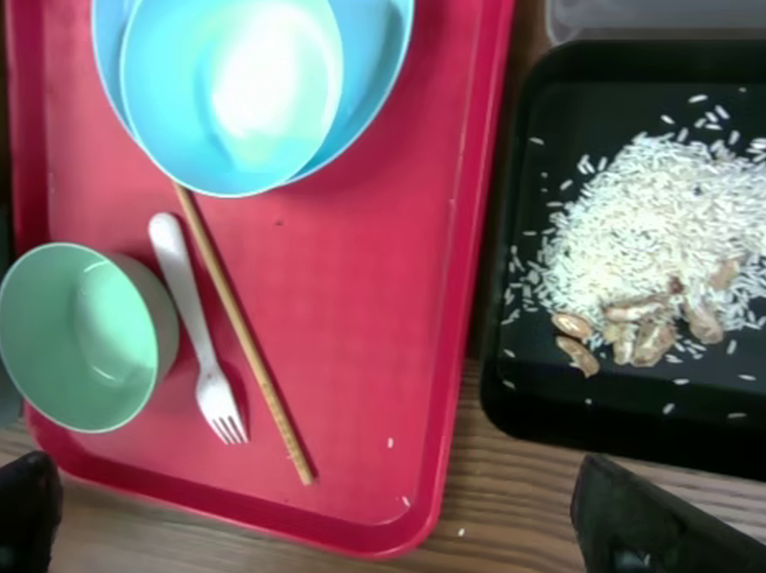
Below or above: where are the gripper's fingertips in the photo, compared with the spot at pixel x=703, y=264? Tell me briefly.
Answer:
In the photo, the gripper's fingertips are below the spot at pixel x=703, y=264.
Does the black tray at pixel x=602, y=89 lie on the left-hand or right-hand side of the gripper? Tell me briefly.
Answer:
Looks like right.
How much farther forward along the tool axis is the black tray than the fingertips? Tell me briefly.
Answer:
20.4 cm or so.
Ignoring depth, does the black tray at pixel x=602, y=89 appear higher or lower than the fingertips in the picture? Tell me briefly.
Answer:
The black tray at pixel x=602, y=89 is higher in the picture.
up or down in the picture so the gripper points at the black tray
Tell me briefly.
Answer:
Up, in the image.
